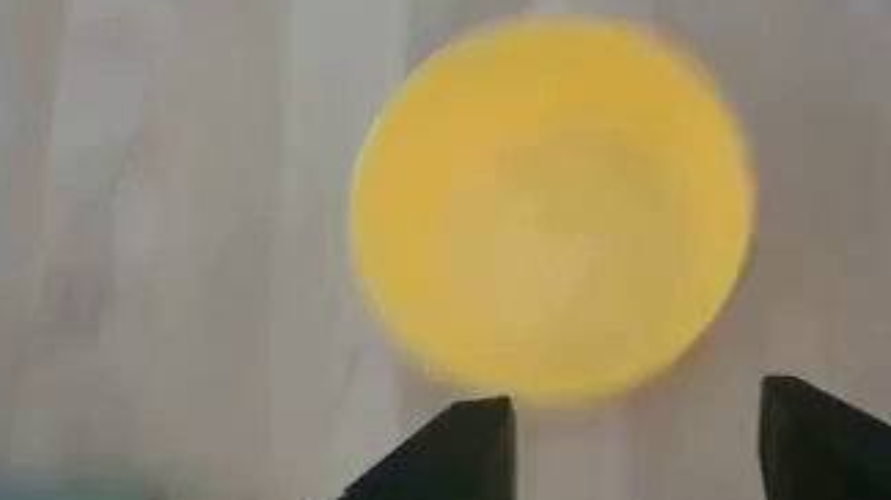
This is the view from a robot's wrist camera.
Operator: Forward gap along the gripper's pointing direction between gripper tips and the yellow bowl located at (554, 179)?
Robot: about 7.9 inches
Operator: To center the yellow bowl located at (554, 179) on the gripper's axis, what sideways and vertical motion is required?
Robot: left: 0.3 inches and down: 1.0 inches
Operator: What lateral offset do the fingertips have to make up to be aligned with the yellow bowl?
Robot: left: 0.3 inches
